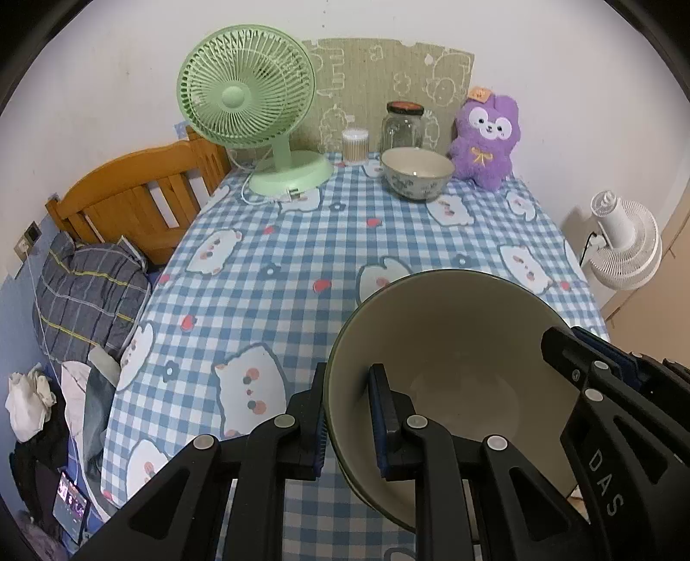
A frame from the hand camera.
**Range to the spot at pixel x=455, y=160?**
Estimated at 45.2 cm.

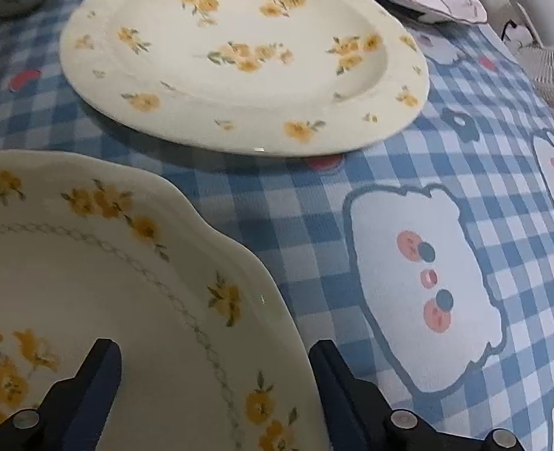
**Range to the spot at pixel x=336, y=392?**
Estimated at 8.8 cm.

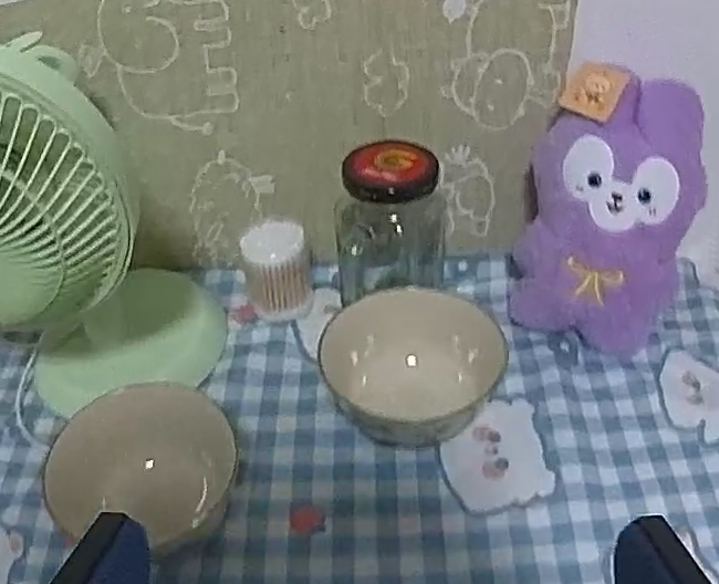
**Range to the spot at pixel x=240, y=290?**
Estimated at 61.0 cm.

